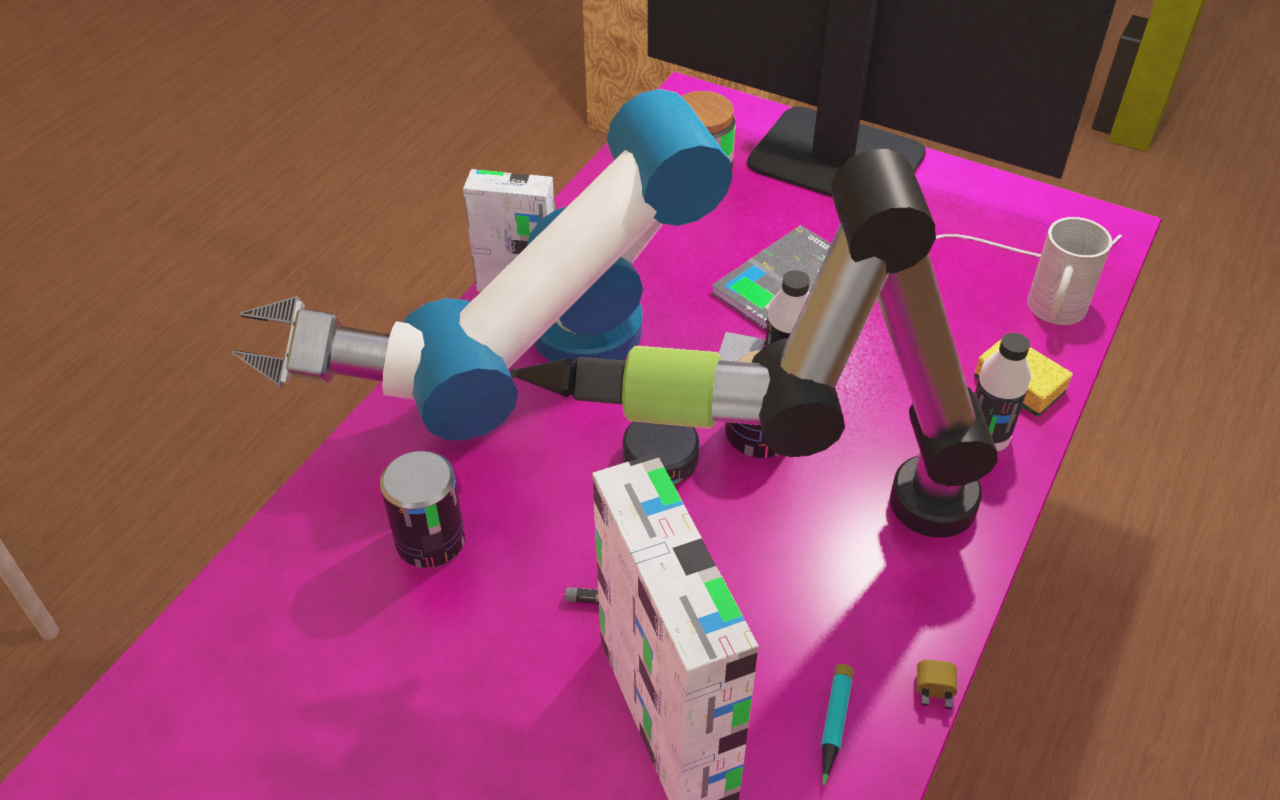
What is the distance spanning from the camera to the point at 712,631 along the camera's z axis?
92.6cm

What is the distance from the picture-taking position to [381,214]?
9.122 feet

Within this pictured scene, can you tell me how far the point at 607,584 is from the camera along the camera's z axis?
1.106m

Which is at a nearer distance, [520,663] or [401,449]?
[520,663]

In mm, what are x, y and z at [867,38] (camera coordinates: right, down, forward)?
(291, -462, 1576)

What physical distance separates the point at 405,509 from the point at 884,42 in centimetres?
87.8

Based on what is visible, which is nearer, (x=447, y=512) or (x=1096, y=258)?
(x=447, y=512)

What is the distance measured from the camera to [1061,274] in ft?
4.851

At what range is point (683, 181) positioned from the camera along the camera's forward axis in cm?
133.6

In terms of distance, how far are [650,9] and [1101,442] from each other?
1.208 meters

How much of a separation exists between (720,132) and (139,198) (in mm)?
1735

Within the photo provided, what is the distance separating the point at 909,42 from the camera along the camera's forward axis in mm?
1578

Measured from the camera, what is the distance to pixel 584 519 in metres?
1.332

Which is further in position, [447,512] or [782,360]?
[447,512]

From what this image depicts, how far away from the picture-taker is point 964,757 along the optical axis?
6.212ft

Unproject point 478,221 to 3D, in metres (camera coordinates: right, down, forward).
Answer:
(-0.195, -0.216, 1.489)

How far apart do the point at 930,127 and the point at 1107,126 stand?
1533 mm
